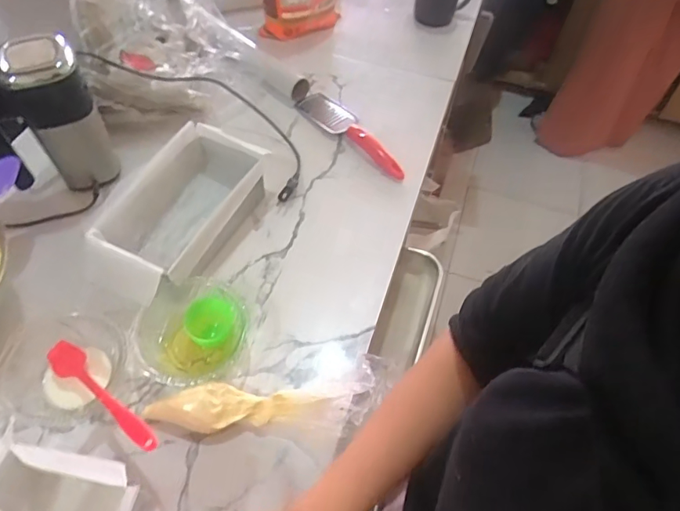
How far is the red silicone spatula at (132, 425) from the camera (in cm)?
48.0
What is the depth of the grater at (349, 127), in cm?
76.6
